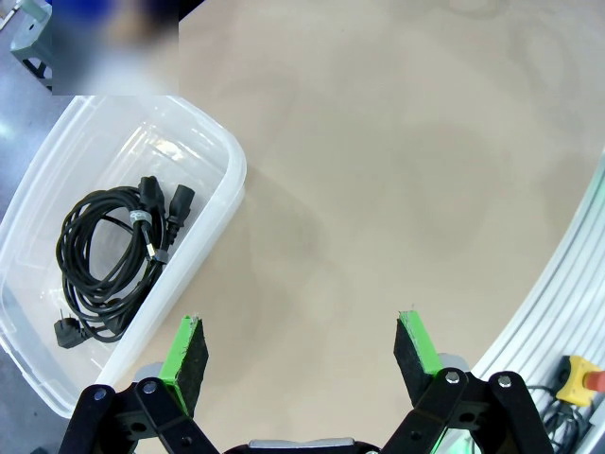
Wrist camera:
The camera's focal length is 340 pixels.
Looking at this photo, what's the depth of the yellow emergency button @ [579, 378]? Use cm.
40.9

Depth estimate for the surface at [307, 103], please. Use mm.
389

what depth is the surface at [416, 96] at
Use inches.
15.0

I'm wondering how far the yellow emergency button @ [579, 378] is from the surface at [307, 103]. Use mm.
621

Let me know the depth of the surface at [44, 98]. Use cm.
143.3

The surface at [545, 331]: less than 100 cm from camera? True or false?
True.

